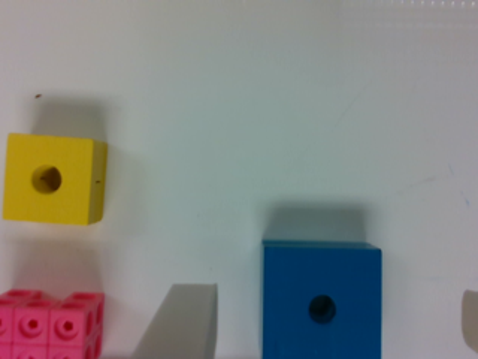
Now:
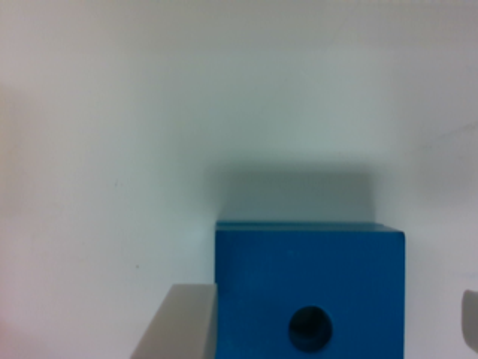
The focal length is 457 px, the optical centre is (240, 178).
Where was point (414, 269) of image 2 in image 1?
[393, 274]
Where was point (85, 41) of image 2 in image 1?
[179, 122]
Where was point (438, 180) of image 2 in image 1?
[409, 214]
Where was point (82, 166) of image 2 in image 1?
[176, 202]
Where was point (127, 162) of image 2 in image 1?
[204, 200]
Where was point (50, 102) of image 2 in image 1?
[156, 161]
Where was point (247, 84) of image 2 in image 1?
[282, 150]
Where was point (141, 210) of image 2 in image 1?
[212, 231]
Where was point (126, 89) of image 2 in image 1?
[204, 153]
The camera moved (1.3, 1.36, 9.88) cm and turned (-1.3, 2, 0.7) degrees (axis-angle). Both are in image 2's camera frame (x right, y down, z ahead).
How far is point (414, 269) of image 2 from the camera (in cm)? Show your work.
Same point in image 1: (393, 274)
Lens distortion: small
With the camera's turn undone = (393, 274) rotated by (1.3, -2, -0.7) degrees = (376, 260)
Disparity in x = 376 - 414 = -38 px
Pixels from centre = 376 - 240 = 136 px
Depth = (focal length · move right - pixels from centre · move ahead) / disparity = (457 · 1.3 - 136 · 9.88) / (-38) = (594.1 - 1343.68) / (-38) = -749.58 / (-38) = 19.7 cm
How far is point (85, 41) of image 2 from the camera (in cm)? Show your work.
Same point in image 1: (179, 122)
Lens distortion: small
With the camera's turn undone = (179, 122) rotated by (1.3, -2, -0.7) degrees = (162, 112)
Disparity in x = 162 - 85 = 77 px
Pixels from centre = 162 - 240 = -78 px
Depth = (focal length · move right - pixels from centre · move ahead) / disparity = (457 · 1.3 - (-78) · 9.88) / 77 = (594.1 - (-770.64)) / 77 = 1364.74 / 77 = 17.7 cm
